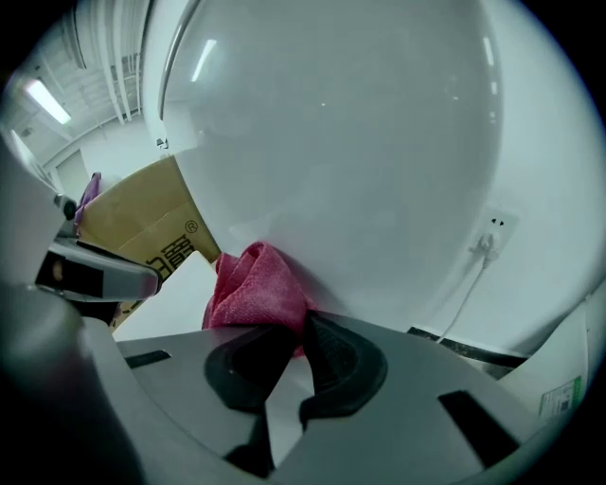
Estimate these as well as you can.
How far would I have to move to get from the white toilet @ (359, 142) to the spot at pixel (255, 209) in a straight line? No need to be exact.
Somewhere around 75 mm.

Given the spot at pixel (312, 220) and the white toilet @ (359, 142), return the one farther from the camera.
It would be the spot at pixel (312, 220).

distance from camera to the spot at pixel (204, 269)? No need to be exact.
It's about 210 mm away.

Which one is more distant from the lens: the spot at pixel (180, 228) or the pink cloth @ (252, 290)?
It's the spot at pixel (180, 228).

